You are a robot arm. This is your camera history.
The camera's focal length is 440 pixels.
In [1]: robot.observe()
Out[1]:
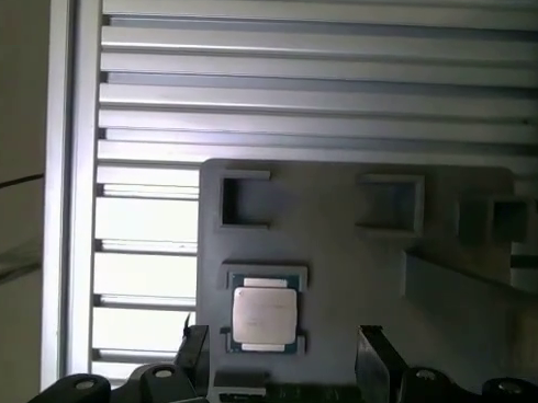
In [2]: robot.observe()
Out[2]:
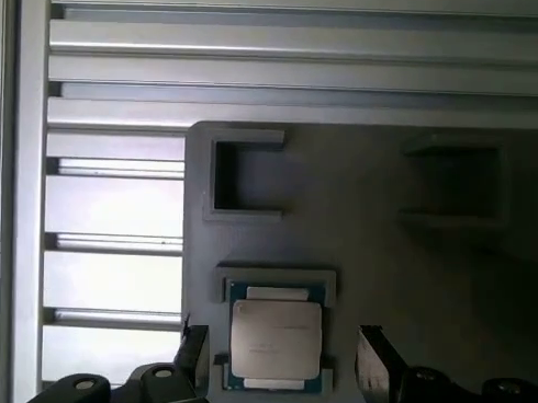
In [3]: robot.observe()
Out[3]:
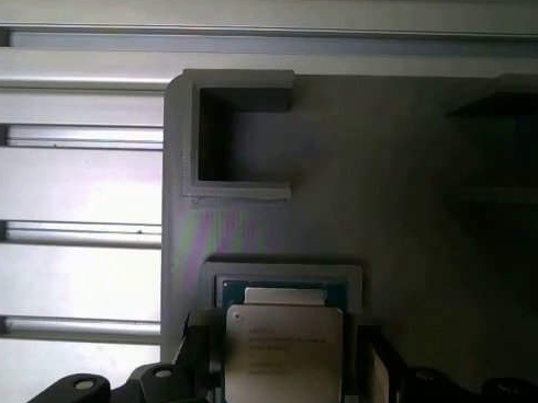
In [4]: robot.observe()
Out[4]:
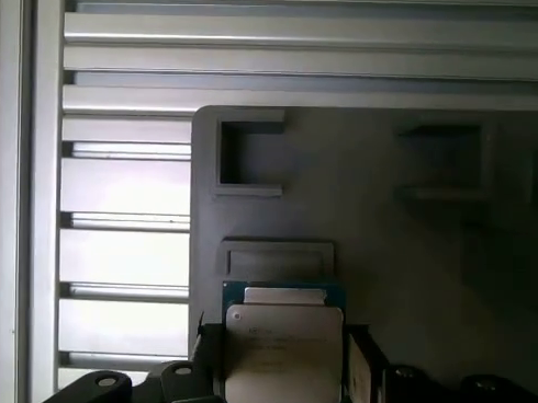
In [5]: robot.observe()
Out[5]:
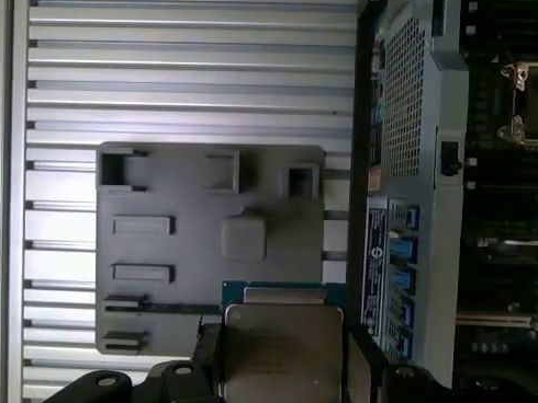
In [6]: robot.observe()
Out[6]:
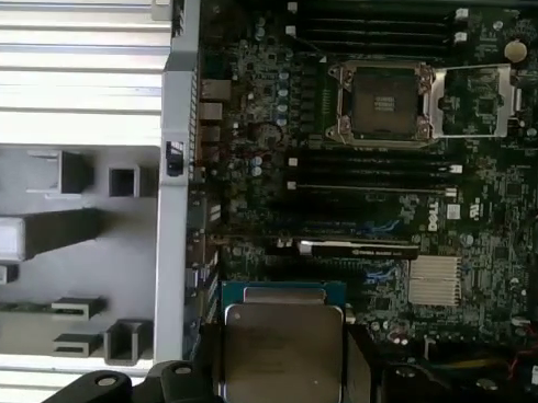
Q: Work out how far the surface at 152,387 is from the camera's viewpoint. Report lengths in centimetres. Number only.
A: 11.1
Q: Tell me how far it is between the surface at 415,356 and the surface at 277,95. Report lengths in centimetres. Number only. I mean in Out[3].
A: 11.3
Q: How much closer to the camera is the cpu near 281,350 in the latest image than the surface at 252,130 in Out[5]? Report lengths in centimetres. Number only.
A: 26.4
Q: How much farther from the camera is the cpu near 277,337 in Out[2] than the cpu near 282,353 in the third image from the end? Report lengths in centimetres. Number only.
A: 4.9
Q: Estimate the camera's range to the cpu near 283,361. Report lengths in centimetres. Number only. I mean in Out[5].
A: 15.6
